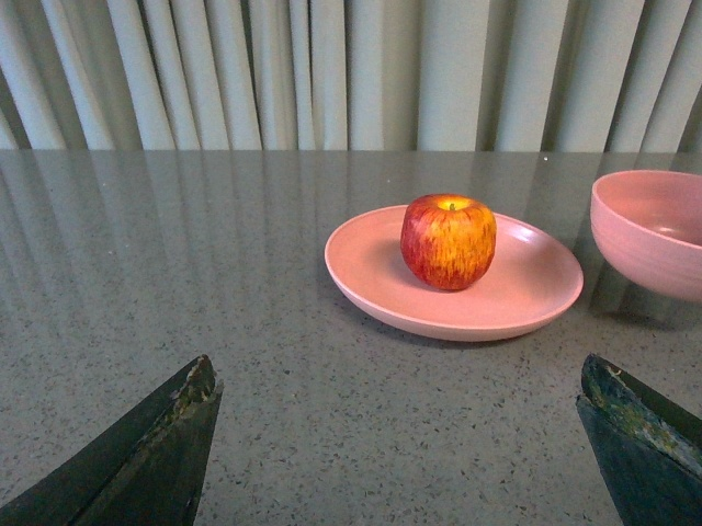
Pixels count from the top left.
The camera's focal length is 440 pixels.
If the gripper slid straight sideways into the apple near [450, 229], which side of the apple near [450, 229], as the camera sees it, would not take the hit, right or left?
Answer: Right.
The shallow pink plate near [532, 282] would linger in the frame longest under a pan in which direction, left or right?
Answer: Right.
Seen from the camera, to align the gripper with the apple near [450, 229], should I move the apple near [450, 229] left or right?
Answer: Left.
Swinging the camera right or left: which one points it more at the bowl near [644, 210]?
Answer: Right.
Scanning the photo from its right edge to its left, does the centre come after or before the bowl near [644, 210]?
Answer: After.
